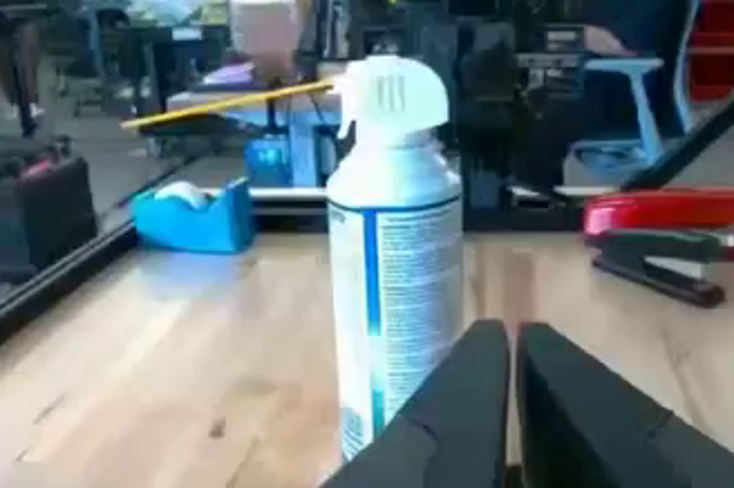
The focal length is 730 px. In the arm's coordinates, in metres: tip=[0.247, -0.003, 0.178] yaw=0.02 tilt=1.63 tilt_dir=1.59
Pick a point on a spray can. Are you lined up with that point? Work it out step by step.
Spray can: at (392, 186)
Going straight down, the gripper lands: below the picture
Error right in the picture ≈ -0.034 m
Error up in the picture ≈ 0.192 m
Picture right, in the arm's axes = (cos(yaw), sin(yaw)) = (cos(0.02), sin(0.02)) = (1.000, 0.020)
Picture up, in the arm's axes = (-sin(yaw), cos(yaw)) = (-0.020, 1.000)
Move = error right * picture right + error up * picture up = -0.034 * (1.000, 0.020) + 0.192 * (-0.020, 1.000) = (-0.038, 0.191) m
New position = tip + move = (0.247, -0.003) + (-0.038, 0.191) = (0.209, 0.188) m
Length of the move = sqrt((-0.038)^2 + 0.191^2) = 0.195 m
Lined up (within 0.02 m)? 0.195 >= 0.02, so no
